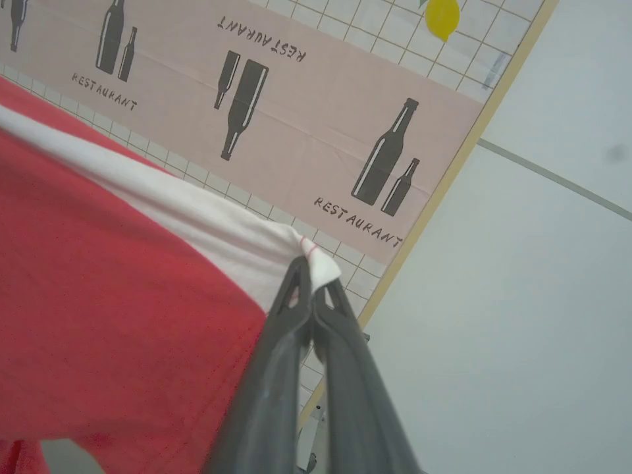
dist the plain pale wall @ <570, 328> to pixel <428, 330>?
311 millimeters.
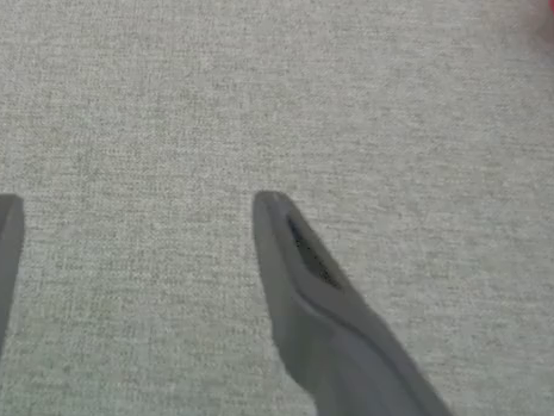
dist pixel <533, 120> to pixel <324, 317>?
142 millimeters.
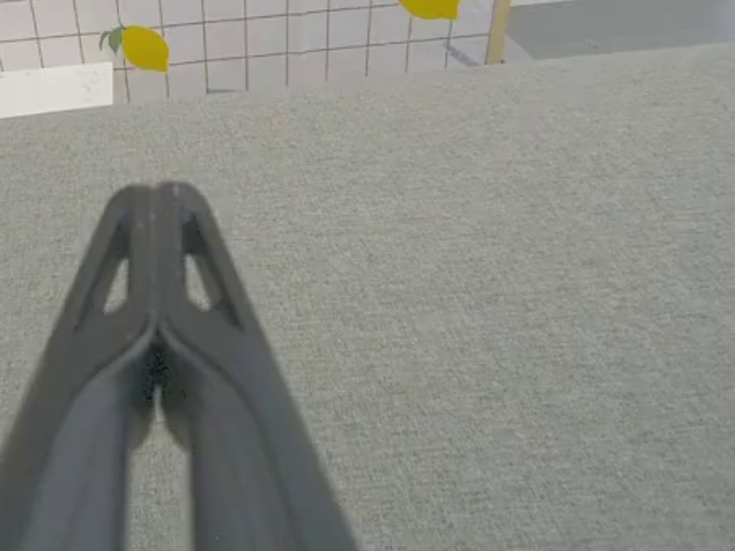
dist pixel <70, 13> to pixel <178, 31>?
127 millimeters.
